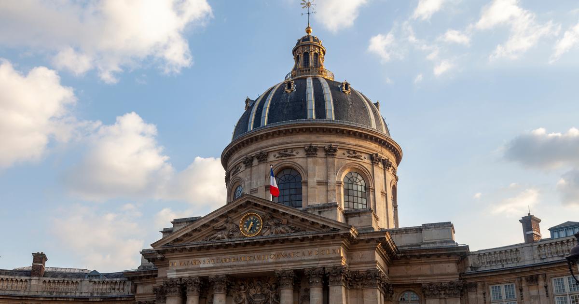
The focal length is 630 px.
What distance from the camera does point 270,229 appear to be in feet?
109

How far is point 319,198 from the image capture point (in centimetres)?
4072

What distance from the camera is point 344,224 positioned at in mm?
31547

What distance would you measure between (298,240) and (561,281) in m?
14.1

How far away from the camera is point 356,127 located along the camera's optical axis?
141 feet

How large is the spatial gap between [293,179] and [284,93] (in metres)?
6.99

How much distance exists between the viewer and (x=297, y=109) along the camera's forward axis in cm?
4400

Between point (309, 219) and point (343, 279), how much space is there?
3.48 metres

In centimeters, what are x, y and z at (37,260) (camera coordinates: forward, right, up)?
(4434, -1778, -768)

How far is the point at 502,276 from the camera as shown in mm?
34906

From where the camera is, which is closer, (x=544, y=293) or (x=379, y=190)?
(x=544, y=293)

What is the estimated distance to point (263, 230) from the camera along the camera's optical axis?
33.5 meters

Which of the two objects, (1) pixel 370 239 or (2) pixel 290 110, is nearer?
(1) pixel 370 239

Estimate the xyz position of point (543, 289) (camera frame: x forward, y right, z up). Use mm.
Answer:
(33594, 13576, -7362)

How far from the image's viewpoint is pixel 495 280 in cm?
3509

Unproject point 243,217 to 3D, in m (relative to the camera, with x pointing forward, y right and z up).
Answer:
(33.97, -2.49, -3.56)

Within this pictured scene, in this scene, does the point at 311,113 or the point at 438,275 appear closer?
the point at 438,275

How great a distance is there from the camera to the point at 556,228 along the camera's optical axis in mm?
47156

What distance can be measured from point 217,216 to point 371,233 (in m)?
8.30

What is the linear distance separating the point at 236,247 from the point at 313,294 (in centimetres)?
491

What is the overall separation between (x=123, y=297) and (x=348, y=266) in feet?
55.4
